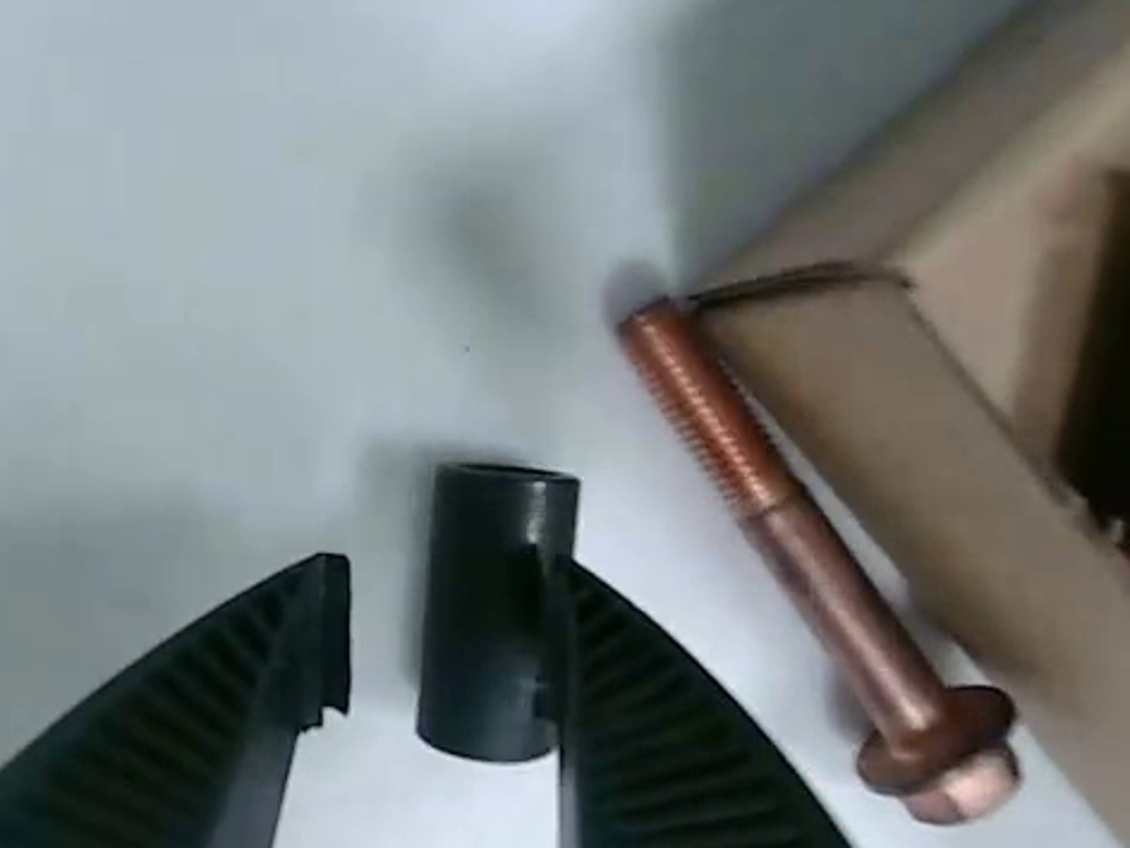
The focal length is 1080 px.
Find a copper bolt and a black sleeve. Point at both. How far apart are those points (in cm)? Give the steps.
Copper bolt: at (800, 547), depth ≈ 13.4 cm
Black sleeve: at (494, 609), depth ≈ 12.7 cm
Gap across the image ≈ 3.9 cm
Depth gap = 13.4 − 12.7 = 0.7 cm
Straight-line distance = √(gap across the image² + depth gap²) = √(3.9² + 0.7²) = 4.0 cm
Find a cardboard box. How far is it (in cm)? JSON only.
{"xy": [968, 441], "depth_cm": 10.4}
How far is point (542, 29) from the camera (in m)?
0.137
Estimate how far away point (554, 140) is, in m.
0.138
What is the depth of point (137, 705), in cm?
10.3
